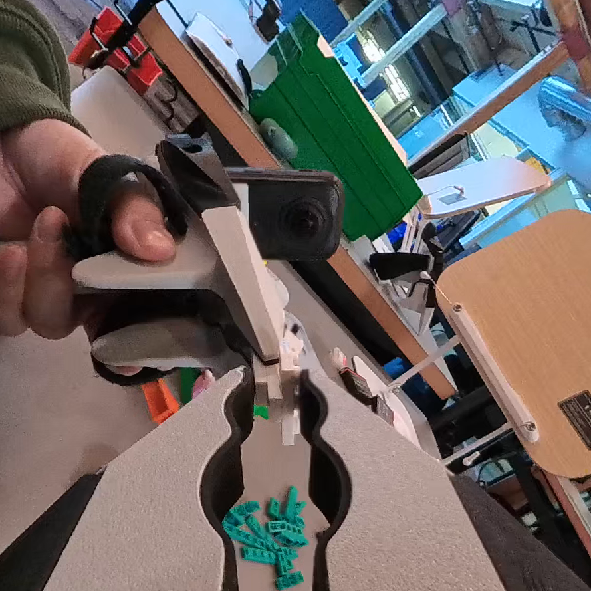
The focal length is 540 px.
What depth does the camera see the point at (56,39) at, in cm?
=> 29.3 cm
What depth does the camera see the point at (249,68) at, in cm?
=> 106.9 cm
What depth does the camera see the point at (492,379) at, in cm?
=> 70.1 cm
